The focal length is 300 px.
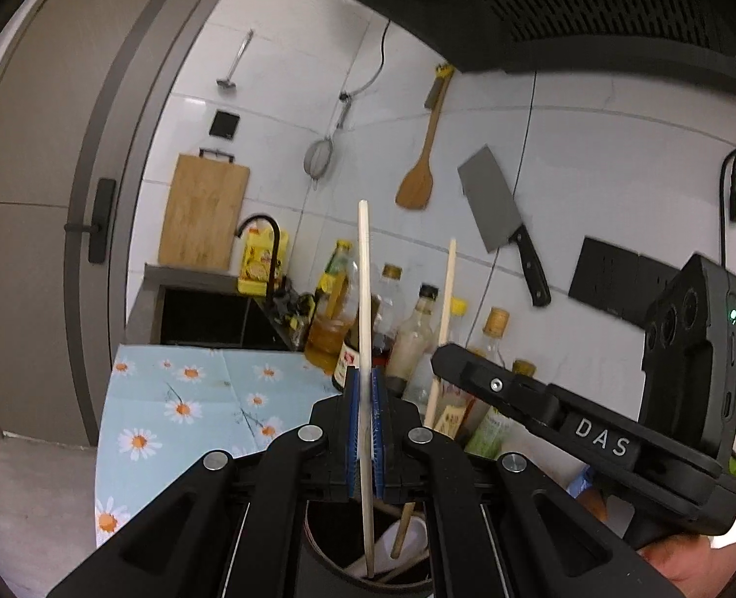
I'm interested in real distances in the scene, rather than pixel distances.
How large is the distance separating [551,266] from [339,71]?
1046 mm

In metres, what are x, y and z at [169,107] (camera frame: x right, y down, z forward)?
(-0.628, -0.610, 0.660)

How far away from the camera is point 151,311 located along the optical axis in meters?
0.611

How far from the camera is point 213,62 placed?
0.669 m

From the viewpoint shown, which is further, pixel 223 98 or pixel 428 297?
pixel 223 98

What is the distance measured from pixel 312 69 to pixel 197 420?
1129mm

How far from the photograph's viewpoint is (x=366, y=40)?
86.7 cm

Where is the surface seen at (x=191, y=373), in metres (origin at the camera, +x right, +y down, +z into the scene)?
(-0.308, 0.130, 0.453)

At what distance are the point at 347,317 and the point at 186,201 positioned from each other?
2.160 feet

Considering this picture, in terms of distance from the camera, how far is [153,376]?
40.1cm

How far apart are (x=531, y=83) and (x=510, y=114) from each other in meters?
0.083

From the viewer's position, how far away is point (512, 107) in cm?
42.0

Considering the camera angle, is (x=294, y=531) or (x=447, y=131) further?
(x=447, y=131)

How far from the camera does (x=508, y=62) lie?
37.9 centimetres

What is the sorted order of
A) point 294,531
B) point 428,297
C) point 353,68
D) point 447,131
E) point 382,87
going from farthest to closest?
point 353,68 → point 382,87 → point 447,131 → point 428,297 → point 294,531

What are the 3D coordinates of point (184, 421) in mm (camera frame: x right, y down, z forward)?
(-257, 171, 342)

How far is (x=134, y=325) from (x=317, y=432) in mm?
665

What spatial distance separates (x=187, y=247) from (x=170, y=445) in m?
0.742

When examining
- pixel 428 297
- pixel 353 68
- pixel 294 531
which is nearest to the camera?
pixel 294 531

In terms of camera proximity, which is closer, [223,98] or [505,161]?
[505,161]

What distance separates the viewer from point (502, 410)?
0.384 ft

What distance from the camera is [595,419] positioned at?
0.068 metres

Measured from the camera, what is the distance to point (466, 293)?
0.490 m
